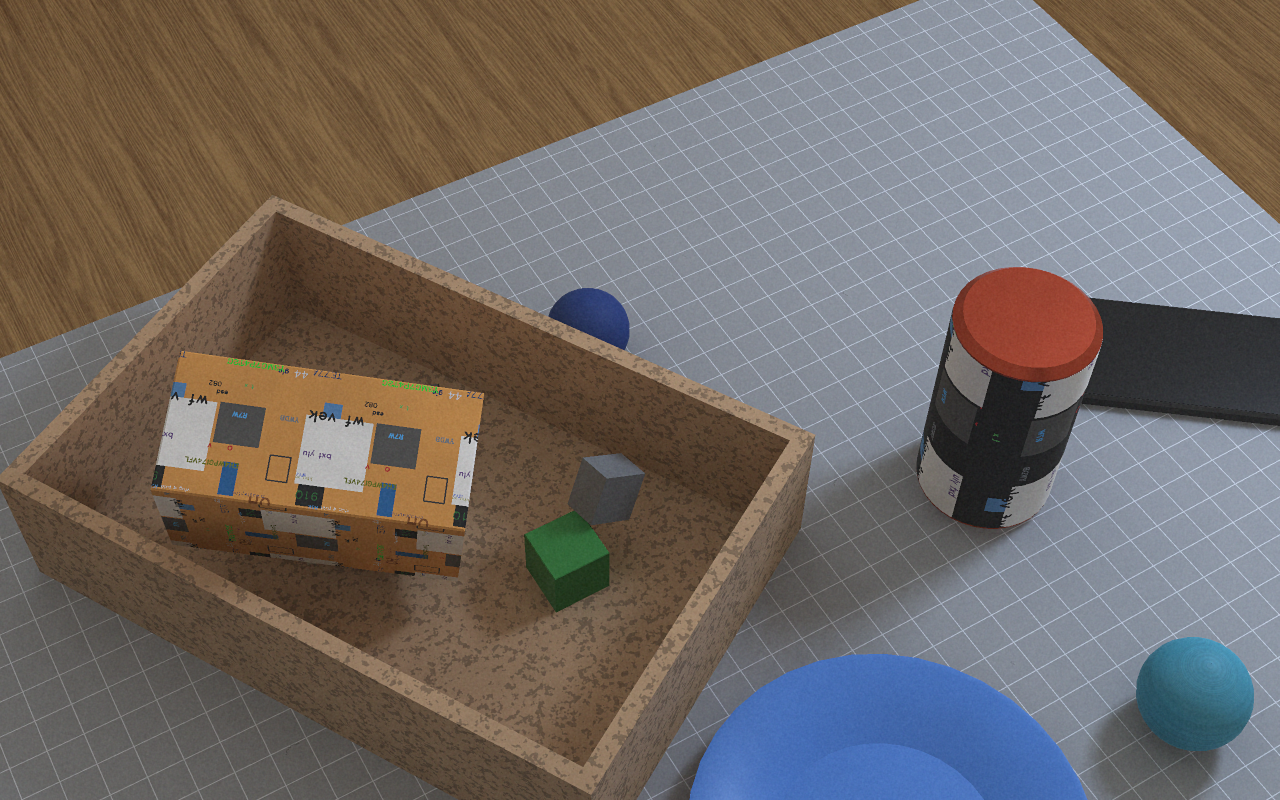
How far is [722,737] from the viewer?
751 mm

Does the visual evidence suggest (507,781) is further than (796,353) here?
No

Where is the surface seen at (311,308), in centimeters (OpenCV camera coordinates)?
(-17.2, -4.8, 90.9)

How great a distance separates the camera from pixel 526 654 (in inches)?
31.14

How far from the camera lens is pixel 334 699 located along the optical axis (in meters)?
0.740

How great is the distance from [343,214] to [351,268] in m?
1.018

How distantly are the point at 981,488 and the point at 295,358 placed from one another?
352mm

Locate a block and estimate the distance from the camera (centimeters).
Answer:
(606, 488), 78.9 centimeters

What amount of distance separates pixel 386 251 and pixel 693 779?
0.292m

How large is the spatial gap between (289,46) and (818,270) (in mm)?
1237

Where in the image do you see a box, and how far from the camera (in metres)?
(317, 466), 0.719 metres

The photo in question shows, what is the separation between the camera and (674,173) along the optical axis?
3.236 ft

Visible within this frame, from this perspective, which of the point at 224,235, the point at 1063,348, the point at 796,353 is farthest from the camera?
the point at 224,235

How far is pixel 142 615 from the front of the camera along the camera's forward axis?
2.585ft

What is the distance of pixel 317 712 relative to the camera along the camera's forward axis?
0.762 meters

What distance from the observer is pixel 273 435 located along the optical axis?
72.2 centimetres

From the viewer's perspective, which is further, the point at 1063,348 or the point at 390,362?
the point at 390,362

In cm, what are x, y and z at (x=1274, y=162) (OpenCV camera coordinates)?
(70.2, -26.3, 192.6)

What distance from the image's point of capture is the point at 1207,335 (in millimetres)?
907
